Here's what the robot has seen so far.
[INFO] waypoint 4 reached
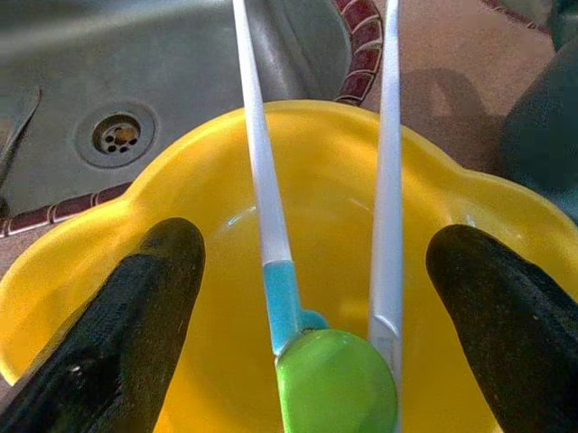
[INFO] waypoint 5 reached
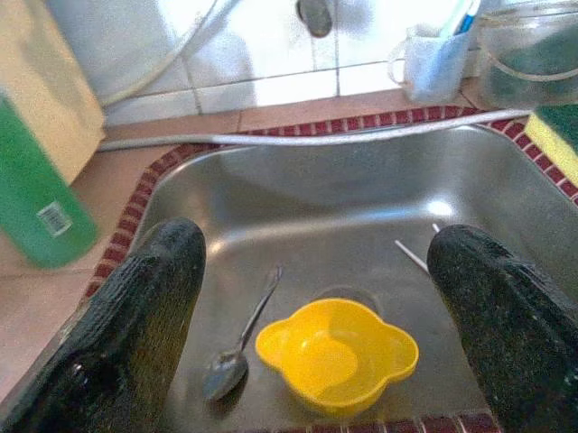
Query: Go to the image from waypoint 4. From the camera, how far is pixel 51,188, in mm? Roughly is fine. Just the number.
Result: 359
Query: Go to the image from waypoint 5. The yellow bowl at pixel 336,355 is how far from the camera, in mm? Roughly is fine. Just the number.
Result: 367
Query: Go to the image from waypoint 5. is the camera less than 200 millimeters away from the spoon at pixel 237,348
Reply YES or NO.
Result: NO
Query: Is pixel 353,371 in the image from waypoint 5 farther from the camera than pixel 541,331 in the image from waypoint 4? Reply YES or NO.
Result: YES
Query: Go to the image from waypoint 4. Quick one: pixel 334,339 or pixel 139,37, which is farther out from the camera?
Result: pixel 139,37
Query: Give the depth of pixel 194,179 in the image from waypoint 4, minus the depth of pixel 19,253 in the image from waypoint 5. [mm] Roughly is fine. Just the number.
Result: -219
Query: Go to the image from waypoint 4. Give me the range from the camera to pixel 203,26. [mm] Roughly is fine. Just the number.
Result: 416
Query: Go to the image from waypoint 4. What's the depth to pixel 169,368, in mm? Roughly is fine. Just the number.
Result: 78
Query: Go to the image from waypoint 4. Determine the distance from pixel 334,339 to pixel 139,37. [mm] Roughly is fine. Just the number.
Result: 451
